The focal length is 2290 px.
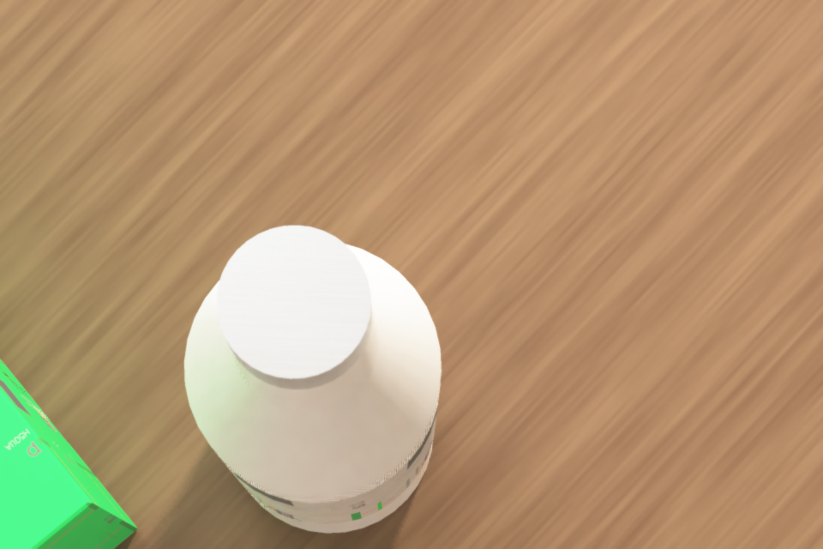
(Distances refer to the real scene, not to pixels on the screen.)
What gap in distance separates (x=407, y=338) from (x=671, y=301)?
181 millimetres

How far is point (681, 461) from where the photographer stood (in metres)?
0.669

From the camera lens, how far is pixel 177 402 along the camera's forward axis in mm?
672

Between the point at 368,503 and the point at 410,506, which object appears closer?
the point at 368,503

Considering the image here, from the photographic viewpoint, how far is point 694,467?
2.194 ft

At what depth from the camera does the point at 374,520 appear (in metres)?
0.654

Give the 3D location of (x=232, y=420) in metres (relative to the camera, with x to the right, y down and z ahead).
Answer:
(-0.040, 0.033, 0.512)

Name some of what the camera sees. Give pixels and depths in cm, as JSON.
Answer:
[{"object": "bottle", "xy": [315, 379], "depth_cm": 44.6}]

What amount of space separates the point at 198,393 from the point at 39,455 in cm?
6.4

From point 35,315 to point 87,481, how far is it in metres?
0.079

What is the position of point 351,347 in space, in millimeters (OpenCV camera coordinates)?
(-11, 14, 441)

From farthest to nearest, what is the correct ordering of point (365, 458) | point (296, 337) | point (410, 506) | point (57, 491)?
point (410, 506)
point (57, 491)
point (365, 458)
point (296, 337)

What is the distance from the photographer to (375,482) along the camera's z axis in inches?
21.22

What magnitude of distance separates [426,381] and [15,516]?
0.376ft

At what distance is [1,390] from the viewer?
57.1cm

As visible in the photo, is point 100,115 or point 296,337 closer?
point 296,337

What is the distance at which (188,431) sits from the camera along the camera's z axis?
670 millimetres

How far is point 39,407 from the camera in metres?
0.670
